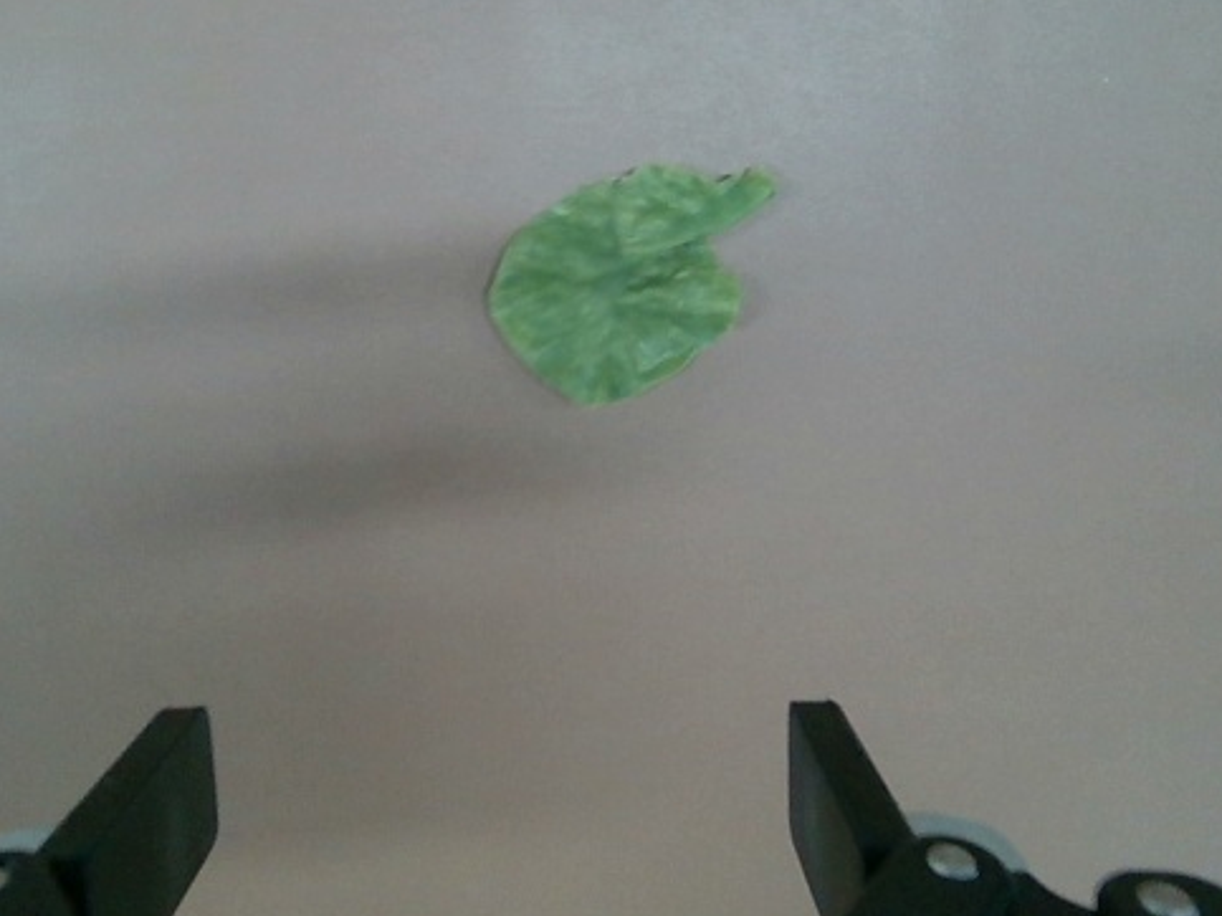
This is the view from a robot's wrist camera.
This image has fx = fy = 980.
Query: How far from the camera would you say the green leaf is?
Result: Approx. 0.478 meters
